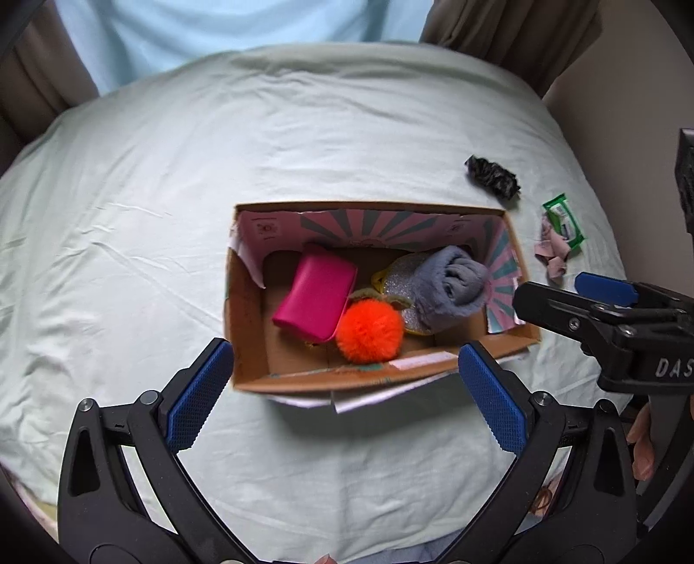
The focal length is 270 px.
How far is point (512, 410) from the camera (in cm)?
6.3
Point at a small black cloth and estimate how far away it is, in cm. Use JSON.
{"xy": [485, 173], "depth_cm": 37.9}
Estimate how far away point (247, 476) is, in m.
0.232
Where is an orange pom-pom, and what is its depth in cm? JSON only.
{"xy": [369, 329], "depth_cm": 25.1}
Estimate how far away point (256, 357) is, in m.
0.245
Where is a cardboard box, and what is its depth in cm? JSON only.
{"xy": [369, 234], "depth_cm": 29.1}
